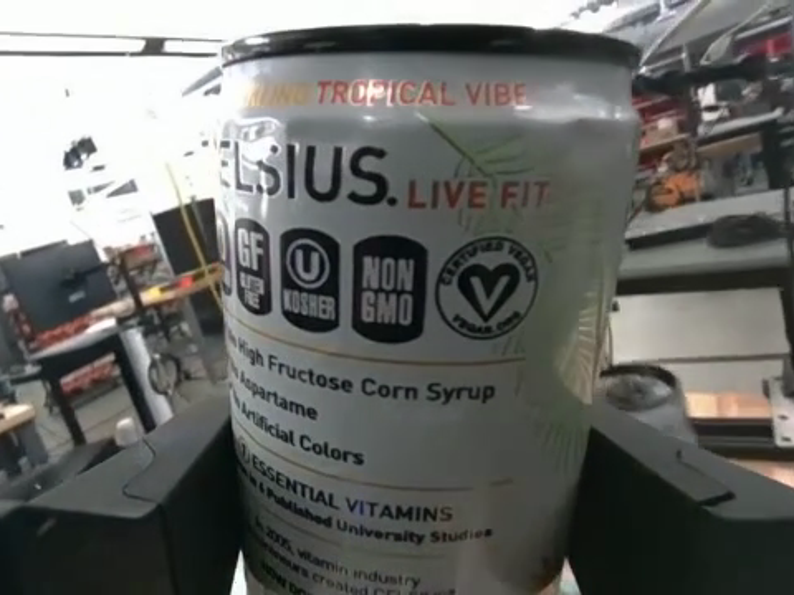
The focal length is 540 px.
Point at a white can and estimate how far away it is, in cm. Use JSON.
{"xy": [430, 142], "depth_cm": 5.3}
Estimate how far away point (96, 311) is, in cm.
312.3
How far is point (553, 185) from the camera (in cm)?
5.6
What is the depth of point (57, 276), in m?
2.910
